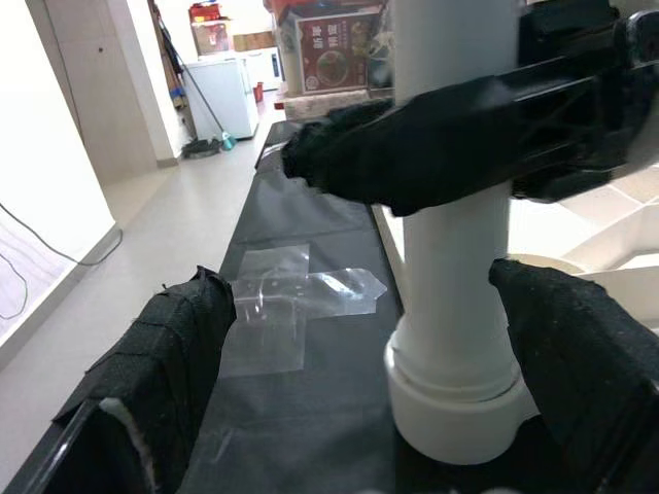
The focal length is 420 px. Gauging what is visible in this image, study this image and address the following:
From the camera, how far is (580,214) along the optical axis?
1.060 feet

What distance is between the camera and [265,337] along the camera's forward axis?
24.3 cm

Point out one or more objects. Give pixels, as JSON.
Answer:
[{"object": "clear plastic bag", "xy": [293, 294]}]

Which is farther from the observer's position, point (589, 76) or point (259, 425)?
point (259, 425)

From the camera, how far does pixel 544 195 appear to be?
0.122m

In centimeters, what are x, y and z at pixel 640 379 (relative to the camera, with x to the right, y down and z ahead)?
(4.4, 1.8, 5.7)

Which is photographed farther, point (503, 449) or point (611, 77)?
point (503, 449)

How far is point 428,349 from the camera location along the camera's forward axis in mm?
164

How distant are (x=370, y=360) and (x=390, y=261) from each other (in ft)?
0.320

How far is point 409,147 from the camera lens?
94 mm

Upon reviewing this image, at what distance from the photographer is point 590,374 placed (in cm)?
6.7

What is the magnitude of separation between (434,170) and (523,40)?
0.161ft

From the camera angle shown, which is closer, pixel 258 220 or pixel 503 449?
pixel 503 449

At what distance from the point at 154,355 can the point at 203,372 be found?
0.057 feet

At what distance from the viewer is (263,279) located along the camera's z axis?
11.82 inches

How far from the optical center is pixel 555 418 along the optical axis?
0.076m

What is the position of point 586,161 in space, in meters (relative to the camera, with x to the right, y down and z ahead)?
(0.067, -0.023, 0.105)

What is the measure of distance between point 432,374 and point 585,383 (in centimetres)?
10.0
